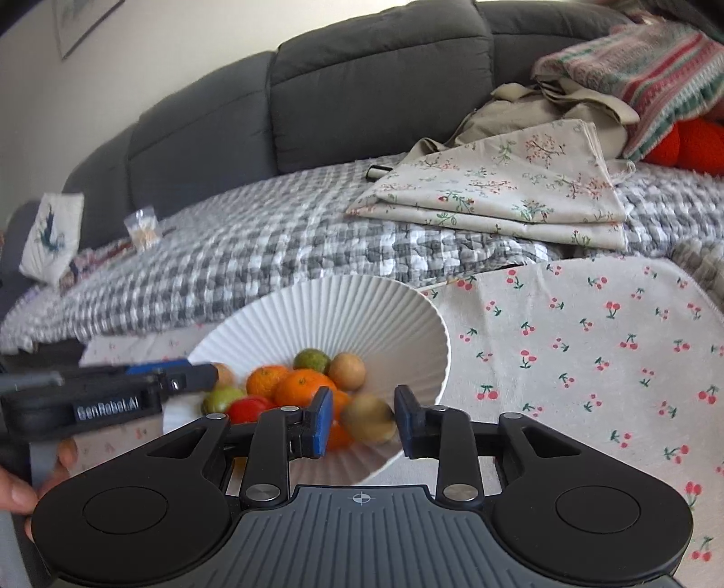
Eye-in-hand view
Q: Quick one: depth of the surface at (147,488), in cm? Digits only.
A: 5.1
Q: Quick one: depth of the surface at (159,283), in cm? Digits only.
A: 40.8
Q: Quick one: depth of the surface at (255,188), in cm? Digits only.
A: 72.4
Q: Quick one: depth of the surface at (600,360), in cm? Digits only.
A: 19.1
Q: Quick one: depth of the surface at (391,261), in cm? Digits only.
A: 32.2
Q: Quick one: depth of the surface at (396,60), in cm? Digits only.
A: 61.9
